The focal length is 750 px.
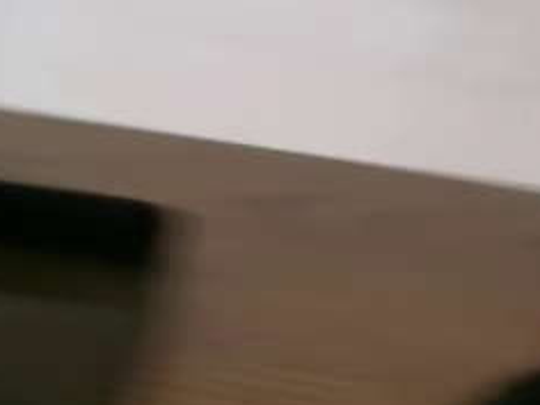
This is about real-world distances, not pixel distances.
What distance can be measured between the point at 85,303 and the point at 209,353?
2.93 inches

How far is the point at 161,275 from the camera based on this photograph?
442 millimetres

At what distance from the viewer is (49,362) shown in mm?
361

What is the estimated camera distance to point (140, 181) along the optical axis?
0.548 meters

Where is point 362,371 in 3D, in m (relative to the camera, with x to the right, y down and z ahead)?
(0.049, 0.089, 0.382)

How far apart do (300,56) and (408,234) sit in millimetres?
163

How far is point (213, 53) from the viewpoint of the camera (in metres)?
0.589

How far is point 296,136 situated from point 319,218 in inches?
4.08

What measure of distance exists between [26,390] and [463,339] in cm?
23.3

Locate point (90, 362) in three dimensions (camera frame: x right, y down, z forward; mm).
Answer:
(-86, 78, 365)

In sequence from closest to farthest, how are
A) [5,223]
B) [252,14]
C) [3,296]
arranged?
1. [3,296]
2. [5,223]
3. [252,14]

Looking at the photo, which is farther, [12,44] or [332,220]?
[12,44]

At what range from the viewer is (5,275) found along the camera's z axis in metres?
0.421

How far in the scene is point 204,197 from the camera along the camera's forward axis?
53.9cm

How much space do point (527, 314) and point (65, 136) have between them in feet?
1.219

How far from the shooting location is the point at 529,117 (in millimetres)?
588

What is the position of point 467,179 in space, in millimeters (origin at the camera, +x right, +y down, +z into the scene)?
(167, -19, 617)

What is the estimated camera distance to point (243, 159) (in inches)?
23.79

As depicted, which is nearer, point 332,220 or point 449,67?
point 332,220

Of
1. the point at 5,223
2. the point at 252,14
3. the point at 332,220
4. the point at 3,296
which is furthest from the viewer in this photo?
the point at 252,14

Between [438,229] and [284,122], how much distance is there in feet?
0.508

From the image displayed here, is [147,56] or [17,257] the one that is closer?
[17,257]

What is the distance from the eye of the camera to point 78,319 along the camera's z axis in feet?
1.294
